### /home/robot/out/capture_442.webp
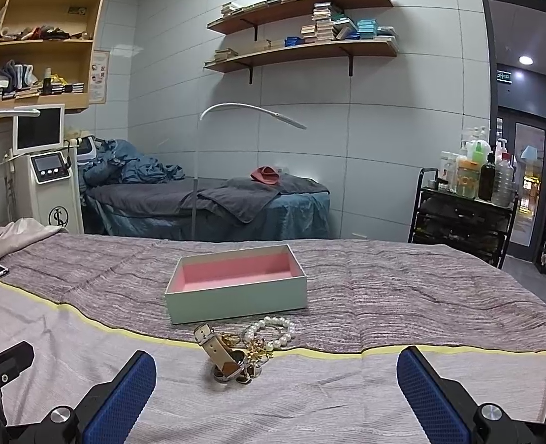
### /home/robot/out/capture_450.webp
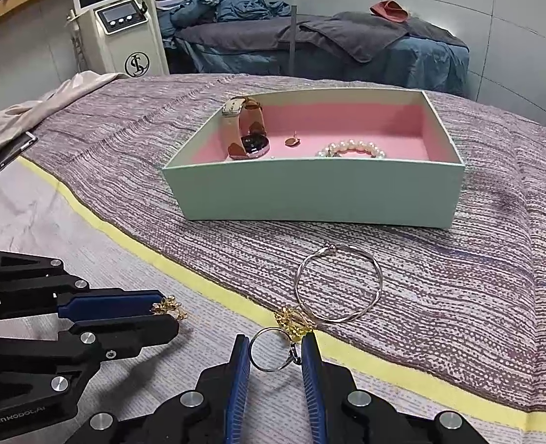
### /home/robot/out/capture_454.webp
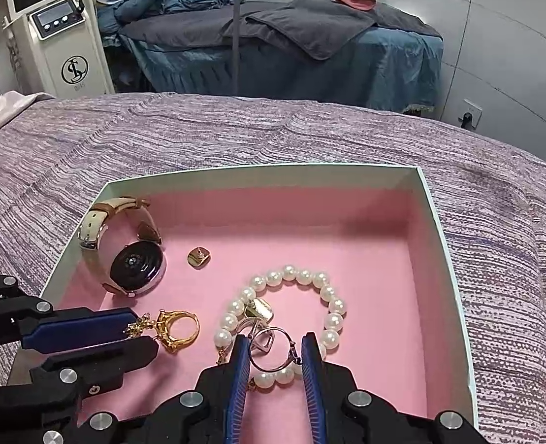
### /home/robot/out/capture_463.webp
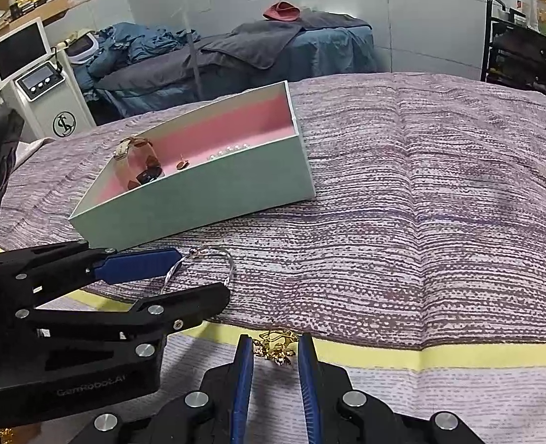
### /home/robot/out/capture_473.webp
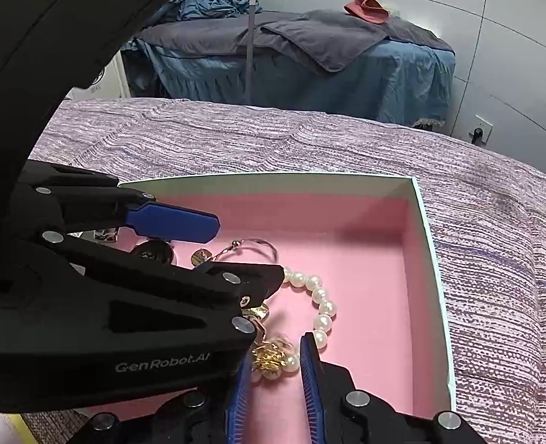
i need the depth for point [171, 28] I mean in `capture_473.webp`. 1236 mm
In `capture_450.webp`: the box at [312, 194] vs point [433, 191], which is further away the box at [312, 194]
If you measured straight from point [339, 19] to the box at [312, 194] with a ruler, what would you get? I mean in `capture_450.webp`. 922 mm
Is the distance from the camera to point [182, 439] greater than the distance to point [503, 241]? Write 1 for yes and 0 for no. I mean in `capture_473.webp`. 0
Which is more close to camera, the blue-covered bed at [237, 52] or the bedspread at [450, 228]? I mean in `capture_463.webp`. the bedspread
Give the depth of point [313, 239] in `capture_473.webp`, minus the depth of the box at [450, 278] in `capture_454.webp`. 93 mm
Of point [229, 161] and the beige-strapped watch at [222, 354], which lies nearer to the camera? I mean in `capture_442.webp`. the beige-strapped watch at [222, 354]
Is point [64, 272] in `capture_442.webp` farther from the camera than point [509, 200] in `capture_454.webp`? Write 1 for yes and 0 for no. 1
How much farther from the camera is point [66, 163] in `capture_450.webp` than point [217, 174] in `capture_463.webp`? 148 mm
